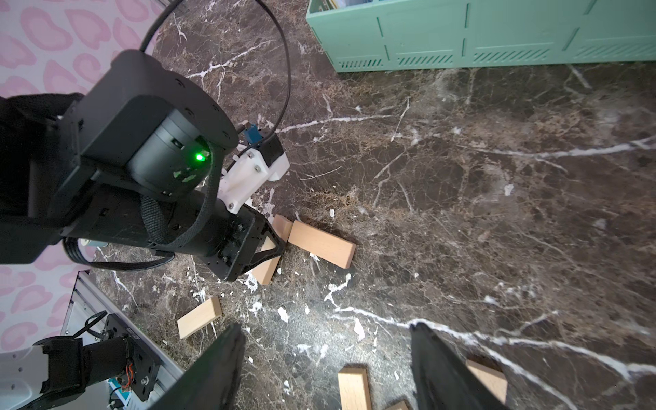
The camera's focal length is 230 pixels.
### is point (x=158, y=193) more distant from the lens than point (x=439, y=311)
Nope

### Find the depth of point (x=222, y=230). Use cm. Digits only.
22.1

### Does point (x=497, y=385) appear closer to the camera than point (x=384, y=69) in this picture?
Yep

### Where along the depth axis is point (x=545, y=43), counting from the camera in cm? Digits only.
20.7

